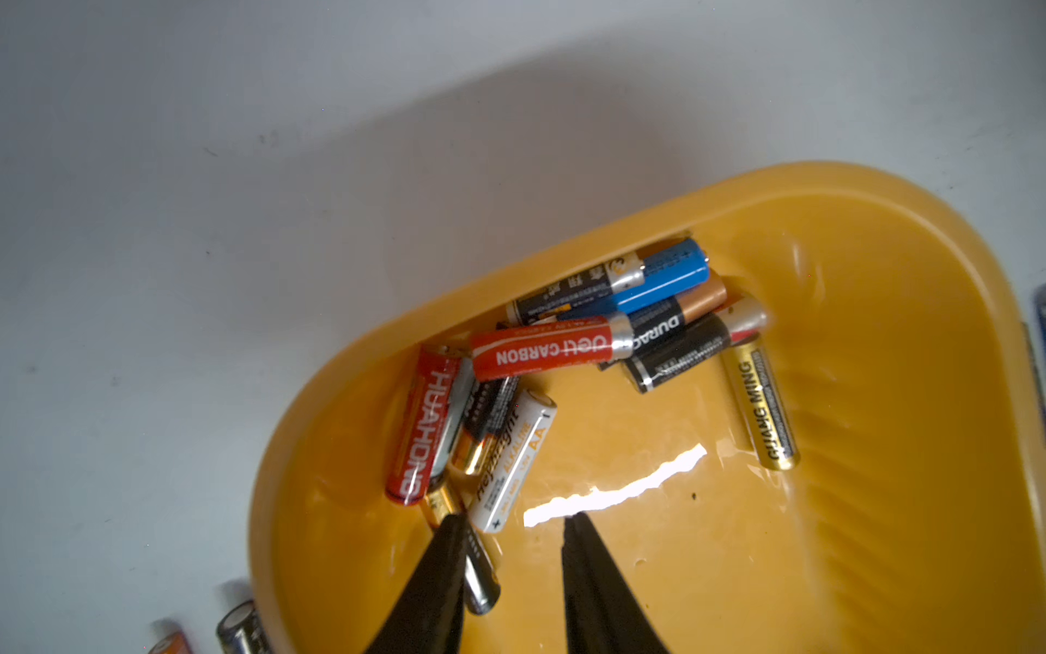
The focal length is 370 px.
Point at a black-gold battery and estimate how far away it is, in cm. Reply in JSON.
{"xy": [749, 373], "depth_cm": 12.5}
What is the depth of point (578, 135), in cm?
12.4
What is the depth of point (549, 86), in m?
0.122
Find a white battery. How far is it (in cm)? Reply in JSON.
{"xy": [528, 423], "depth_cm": 12.1}
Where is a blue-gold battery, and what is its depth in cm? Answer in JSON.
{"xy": [677, 266], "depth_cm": 10.8}
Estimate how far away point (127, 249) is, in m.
0.125
